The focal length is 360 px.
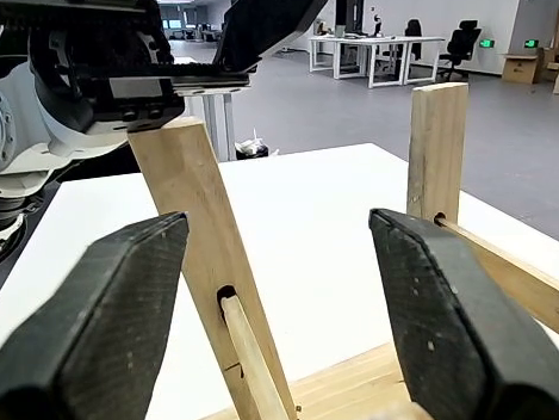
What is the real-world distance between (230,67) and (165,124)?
4.1cm

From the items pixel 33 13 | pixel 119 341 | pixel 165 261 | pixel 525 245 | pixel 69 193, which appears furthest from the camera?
pixel 69 193

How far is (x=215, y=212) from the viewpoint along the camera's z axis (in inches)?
7.45

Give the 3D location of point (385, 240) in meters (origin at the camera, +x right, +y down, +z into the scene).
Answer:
(0.026, 0.007, 0.091)

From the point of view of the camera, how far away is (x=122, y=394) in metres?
0.065

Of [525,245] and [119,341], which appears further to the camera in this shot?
[525,245]

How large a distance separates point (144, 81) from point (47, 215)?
0.563 m

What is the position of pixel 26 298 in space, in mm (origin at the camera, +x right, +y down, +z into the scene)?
(-288, 101, 406)

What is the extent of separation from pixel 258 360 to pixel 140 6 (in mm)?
174

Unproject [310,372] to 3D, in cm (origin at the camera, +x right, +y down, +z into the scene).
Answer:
(2.7, 14.2, 32.1)

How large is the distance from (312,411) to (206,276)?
0.162 meters

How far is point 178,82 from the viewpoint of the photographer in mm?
155

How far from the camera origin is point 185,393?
1.011 feet

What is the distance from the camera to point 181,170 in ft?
0.583

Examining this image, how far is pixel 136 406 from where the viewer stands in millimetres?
71

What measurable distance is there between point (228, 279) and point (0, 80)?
159 mm

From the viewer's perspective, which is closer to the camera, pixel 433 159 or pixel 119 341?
pixel 119 341

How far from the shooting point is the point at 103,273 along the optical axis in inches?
2.51

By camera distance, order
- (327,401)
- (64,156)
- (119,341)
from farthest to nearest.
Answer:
1. (327,401)
2. (64,156)
3. (119,341)

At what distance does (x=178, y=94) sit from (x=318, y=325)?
284 millimetres

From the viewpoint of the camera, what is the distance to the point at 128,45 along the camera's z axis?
151 millimetres

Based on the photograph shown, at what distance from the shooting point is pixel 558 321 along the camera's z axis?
0.178 m

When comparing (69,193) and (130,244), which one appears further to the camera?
(69,193)
